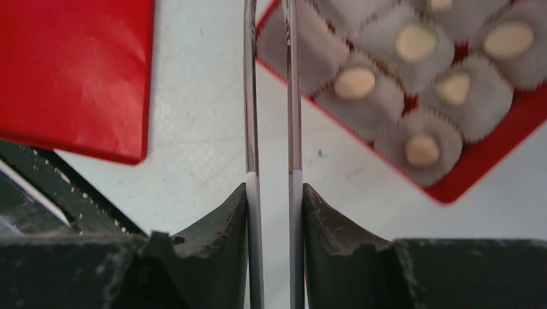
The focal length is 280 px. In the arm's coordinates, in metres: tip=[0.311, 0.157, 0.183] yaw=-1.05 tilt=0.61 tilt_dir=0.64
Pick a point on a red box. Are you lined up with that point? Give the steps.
Red box: at (483, 154)
Where the gripper would land if it went straight down: (289, 128)
Gap right in the picture ~ 0.189 m
Gap up in the picture ~ -0.016 m
Picture right, in the arm's axes = (cos(yaw), sin(yaw)) = (cos(-1.05), sin(-1.05)) = (0.498, -0.867)
Picture up, in the arm's axes = (-sin(yaw), cos(yaw)) = (0.867, 0.498)
Move = gap right * picture right + gap up * picture up = 0.189 * (0.498, -0.867) + (-0.016) * (0.867, 0.498) = (0.080, -0.172) m
New position = tip + move = (0.311, 0.157) + (0.080, -0.172) = (0.391, -0.015) m
Length of the move = sqrt(0.080**2 + (-0.172)**2) = 0.190 m
Lined up (within 0.02 m)? 0.190 >= 0.02, so no
